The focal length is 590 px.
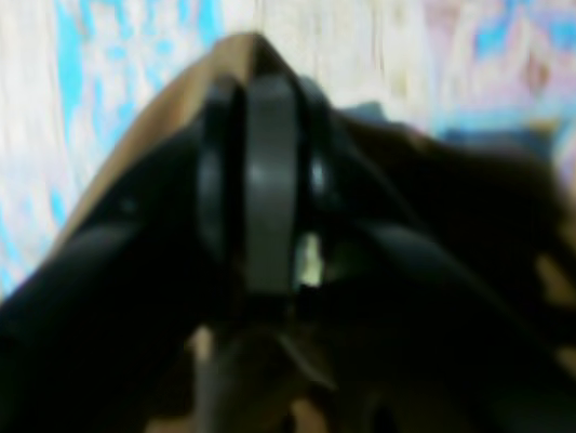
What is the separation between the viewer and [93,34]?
0.930 feet

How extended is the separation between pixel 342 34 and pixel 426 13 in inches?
1.49

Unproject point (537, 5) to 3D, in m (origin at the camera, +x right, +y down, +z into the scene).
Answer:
(0.106, -0.090, 0.246)

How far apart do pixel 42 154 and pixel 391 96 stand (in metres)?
0.174

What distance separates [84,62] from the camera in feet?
0.933

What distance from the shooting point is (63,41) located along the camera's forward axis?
0.942 feet

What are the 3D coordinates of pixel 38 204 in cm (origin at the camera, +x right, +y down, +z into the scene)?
(-12.5, -0.7, 29.0)

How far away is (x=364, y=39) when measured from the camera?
25.8 cm

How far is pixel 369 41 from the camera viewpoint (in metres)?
0.258

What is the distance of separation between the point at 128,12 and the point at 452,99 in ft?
0.527

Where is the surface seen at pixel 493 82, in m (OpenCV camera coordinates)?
(0.087, -0.057, 0.249)

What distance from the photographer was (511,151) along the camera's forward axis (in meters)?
0.247

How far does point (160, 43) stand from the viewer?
0.276 m

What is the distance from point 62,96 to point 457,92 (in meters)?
0.190

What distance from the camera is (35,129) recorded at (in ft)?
0.953

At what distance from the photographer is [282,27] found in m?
0.265
